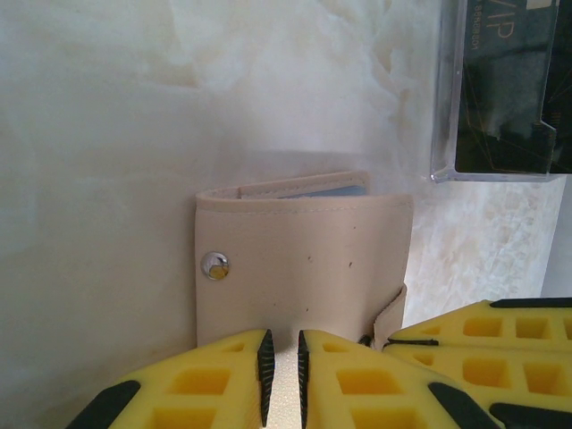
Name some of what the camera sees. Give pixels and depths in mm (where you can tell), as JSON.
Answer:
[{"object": "clear case", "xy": [447, 134]}, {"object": "blue card", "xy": [335, 190]}, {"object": "dark card", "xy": [508, 99], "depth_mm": 159}, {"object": "card holder", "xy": [304, 259], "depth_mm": 92}]

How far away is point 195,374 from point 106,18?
72mm

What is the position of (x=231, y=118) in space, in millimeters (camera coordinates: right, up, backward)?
(-12, 25, -89)

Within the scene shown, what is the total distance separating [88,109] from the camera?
66 millimetres

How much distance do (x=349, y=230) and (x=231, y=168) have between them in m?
0.037

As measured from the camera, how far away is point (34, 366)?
0.068 metres

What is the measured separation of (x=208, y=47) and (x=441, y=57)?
0.129 metres

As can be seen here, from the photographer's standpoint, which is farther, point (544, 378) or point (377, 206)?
point (377, 206)

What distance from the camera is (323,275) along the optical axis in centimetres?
9.6

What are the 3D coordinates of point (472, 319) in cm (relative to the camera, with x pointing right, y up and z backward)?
(5.9, -3.1, -10.7)

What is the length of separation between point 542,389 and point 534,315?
23 mm

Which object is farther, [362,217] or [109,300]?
[362,217]

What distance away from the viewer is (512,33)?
153mm

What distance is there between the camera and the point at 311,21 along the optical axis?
10.2 centimetres

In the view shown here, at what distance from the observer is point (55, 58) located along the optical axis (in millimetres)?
61

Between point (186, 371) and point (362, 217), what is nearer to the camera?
point (186, 371)

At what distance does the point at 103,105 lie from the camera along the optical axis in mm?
68

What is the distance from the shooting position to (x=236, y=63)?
0.286 feet
